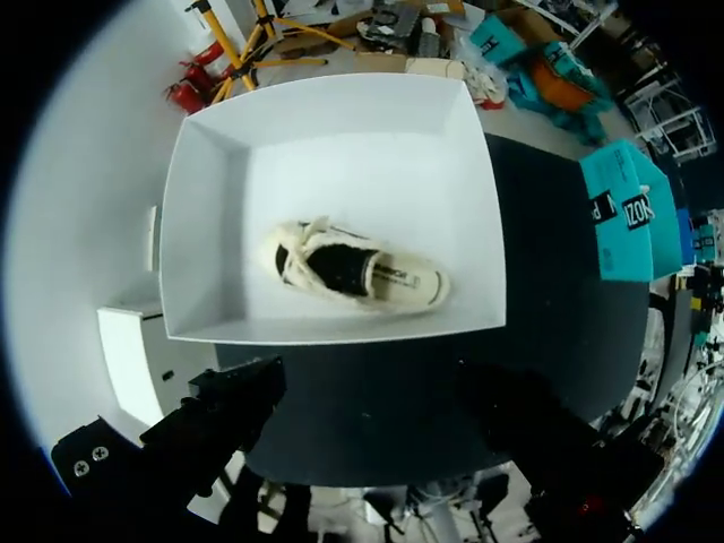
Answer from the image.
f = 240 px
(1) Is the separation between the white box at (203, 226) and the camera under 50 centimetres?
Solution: yes
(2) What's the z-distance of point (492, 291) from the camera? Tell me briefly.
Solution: The camera is 23.0 centimetres from point (492, 291).
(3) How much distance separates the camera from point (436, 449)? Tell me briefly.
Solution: Point (436, 449) sits about 34.8 centimetres away.
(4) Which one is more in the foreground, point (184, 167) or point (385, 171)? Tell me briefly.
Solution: The nearer one is point (184, 167).
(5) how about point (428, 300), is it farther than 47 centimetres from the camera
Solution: no
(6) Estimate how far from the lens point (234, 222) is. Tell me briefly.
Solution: 33.9 centimetres.
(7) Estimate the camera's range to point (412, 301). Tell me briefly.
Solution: 32.4 centimetres or so.
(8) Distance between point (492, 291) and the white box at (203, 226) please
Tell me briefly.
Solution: Looks like 39.2 centimetres.
